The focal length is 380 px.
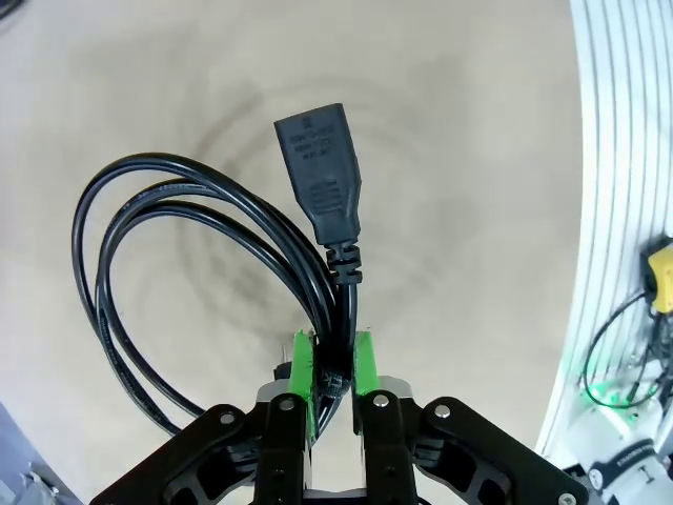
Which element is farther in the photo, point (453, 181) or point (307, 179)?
point (453, 181)

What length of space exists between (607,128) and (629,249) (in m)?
0.175

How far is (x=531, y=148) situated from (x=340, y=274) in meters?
0.167

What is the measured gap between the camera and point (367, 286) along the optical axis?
251 millimetres

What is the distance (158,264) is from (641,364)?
709mm

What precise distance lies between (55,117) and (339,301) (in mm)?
226

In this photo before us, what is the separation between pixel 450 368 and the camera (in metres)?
0.282

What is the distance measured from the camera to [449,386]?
29.1cm

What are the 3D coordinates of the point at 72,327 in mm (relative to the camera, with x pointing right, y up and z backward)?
(-216, -55, -259)

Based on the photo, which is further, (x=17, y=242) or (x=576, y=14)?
(x=576, y=14)

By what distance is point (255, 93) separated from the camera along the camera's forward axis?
200mm

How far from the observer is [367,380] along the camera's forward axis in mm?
115

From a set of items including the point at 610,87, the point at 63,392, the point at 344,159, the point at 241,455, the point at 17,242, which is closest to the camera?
the point at 241,455

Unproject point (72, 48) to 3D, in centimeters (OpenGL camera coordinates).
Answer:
(-17.1, 13.8, -17.8)

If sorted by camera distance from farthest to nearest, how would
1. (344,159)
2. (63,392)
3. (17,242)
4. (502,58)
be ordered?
(63,392) → (17,242) → (502,58) → (344,159)

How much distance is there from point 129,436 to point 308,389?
12.05 inches

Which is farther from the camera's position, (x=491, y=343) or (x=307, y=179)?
(x=491, y=343)

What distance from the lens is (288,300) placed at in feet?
0.830

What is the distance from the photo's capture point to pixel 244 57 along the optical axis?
19.1 centimetres

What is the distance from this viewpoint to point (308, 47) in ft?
0.627

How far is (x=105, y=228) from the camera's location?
22.8 cm

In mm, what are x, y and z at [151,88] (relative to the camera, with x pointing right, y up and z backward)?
(-109, 103, -195)

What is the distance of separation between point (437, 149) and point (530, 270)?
11.4 cm
